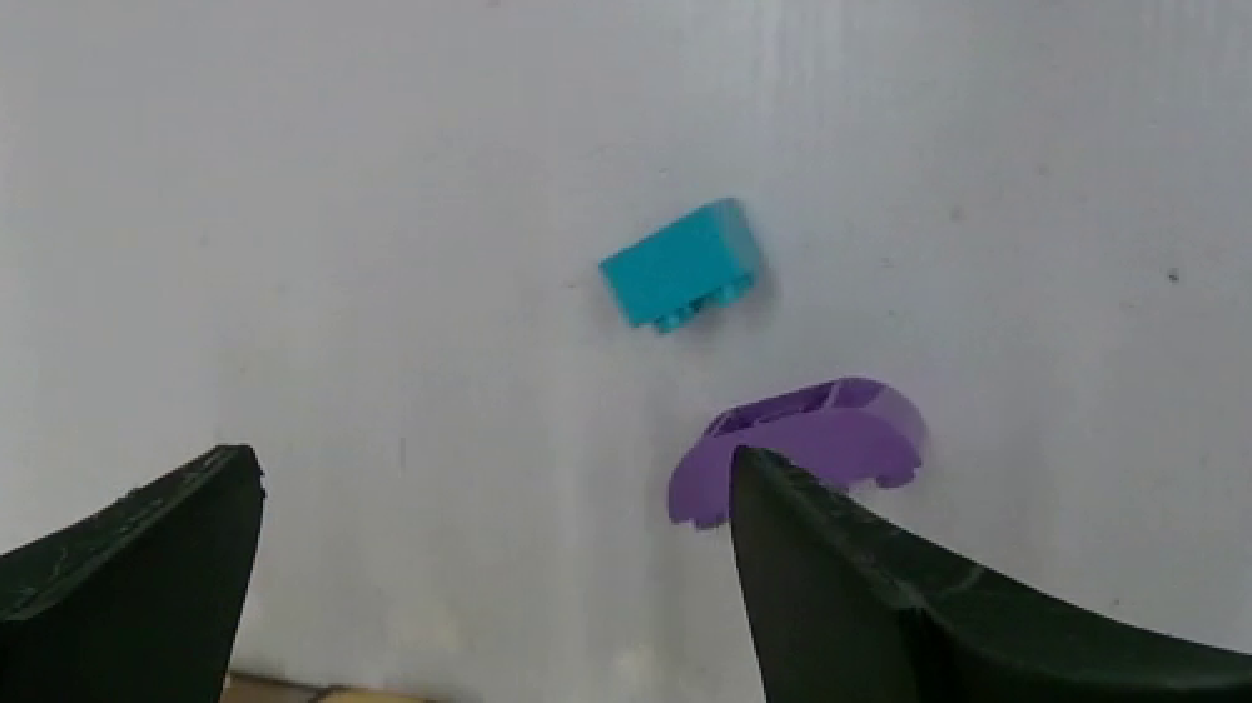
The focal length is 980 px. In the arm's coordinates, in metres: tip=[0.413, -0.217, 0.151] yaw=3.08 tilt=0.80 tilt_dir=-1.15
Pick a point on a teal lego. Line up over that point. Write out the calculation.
Teal lego: pixel (694, 266)
Going straight down, the gripper lands at: (717, 328)
Gap right in the image: about 0.002 m
Gap up in the image: about 0.020 m
Image right, in the arm's axes = (cos(yaw), sin(yaw)) = (cos(3.08), sin(3.08)) = (-0.998, 0.062)
Image up, in the arm's axes = (-sin(yaw), cos(yaw)) = (-0.062, -0.998)
Move = gap right * image right + gap up * image up = 0.002 * (-0.998, 0.062) + 0.020 * (-0.062, -0.998) = (-0.003, -0.020) m
Goal = tip + move = (0.413, -0.217) + (-0.003, -0.020) = (0.410, -0.237) m
Length of the move = sqrt((-0.003)^2 + (-0.020)^2) = 0.02022 m
Lined up before the move (within 0.02 m)? 0.02022 >= 0.02, so no
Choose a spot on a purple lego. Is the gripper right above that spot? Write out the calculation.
Purple lego: pixel (850, 429)
Going straight down, the gripper lands at: (717, 328)
Gap right in the image: about 0.040 m
Gap up in the image: about -0.017 m
Image right, in the arm's axes = (cos(yaw), sin(yaw)) = (cos(3.08), sin(3.08)) = (-0.998, 0.062)
Image up, in the arm's axes = (-sin(yaw), cos(yaw)) = (-0.062, -0.998)
Move = gap right * image right + gap up * image up = 0.040 * (-0.998, 0.062) + (-0.017) * (-0.062, -0.998) = (-0.039, 0.019) m
Goal = tip + move = (0.413, -0.217) + (-0.039, 0.019) = (0.374, -0.198) m
Length of the move = sqrt((-0.039)^2 + 0.019^2) = 0.043 m
Lined up (within 0.02 m)? 0.043 >= 0.02, so no
